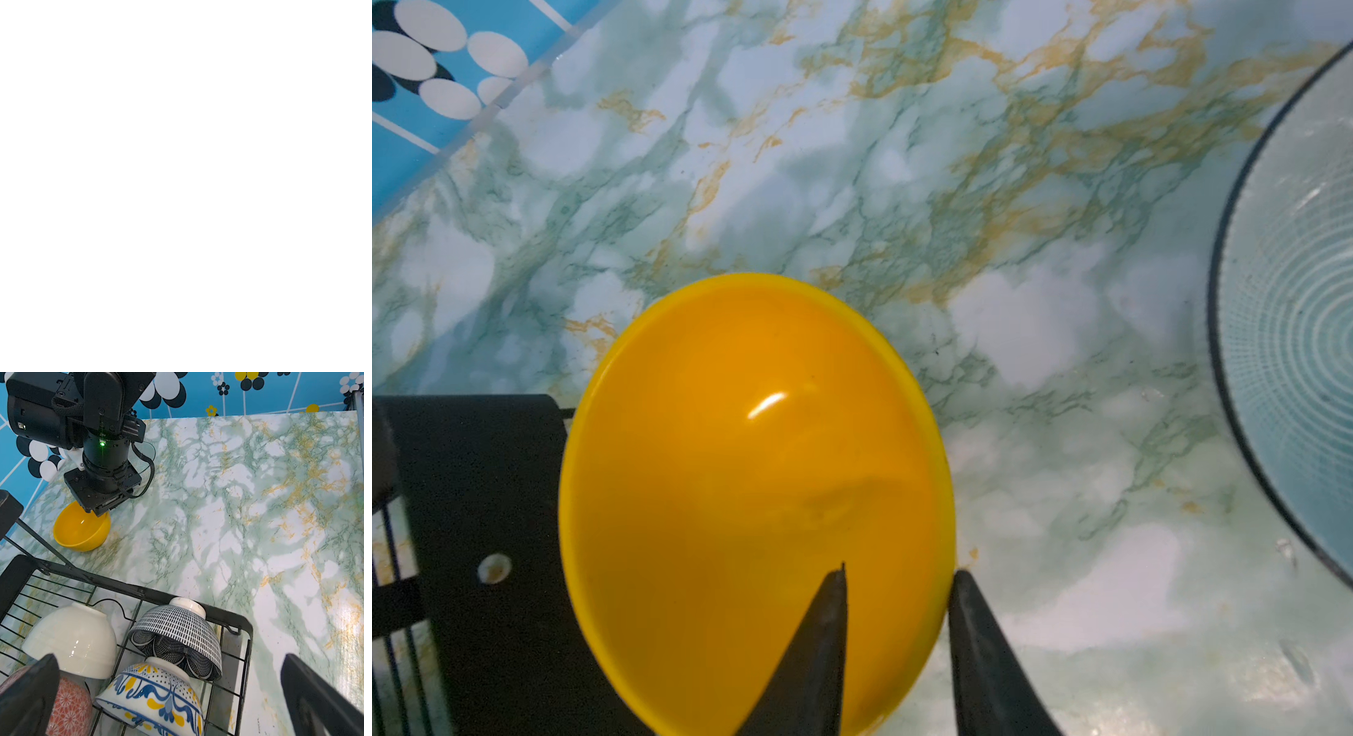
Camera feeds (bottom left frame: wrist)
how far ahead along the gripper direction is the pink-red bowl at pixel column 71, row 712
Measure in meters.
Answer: 0.072 m
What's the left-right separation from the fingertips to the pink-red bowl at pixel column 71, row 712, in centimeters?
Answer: left 9.7 cm
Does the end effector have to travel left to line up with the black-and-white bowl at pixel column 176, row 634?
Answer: nope
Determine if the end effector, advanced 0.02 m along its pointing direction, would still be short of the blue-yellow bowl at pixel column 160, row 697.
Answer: yep
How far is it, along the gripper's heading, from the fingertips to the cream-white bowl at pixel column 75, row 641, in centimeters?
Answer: 11.4 cm
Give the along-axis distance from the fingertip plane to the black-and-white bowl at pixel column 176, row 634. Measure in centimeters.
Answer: 9.6 cm
